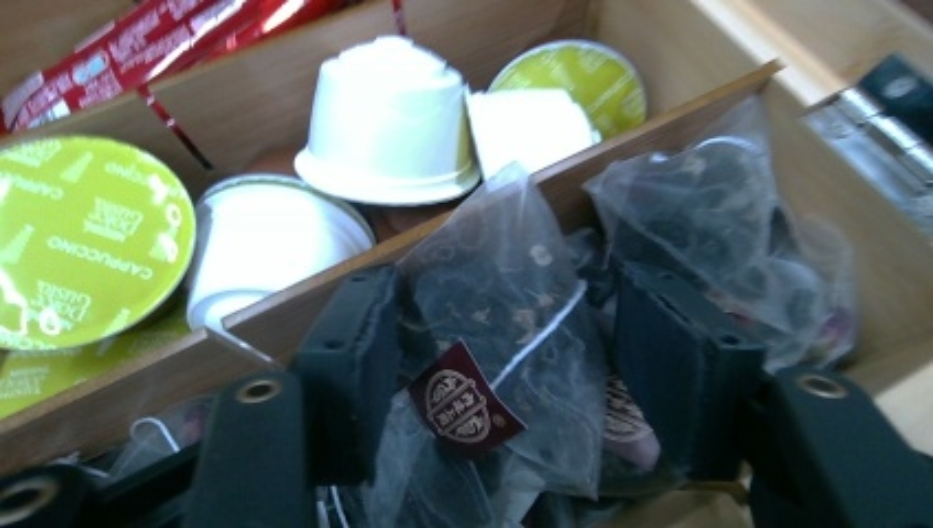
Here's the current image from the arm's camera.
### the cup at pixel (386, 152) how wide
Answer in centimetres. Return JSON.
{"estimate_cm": 4.1}

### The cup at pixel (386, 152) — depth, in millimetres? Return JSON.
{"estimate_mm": 119}

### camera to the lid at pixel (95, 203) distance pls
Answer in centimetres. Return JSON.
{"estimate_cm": 11.1}

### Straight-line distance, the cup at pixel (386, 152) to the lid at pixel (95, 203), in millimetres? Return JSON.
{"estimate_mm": 68}

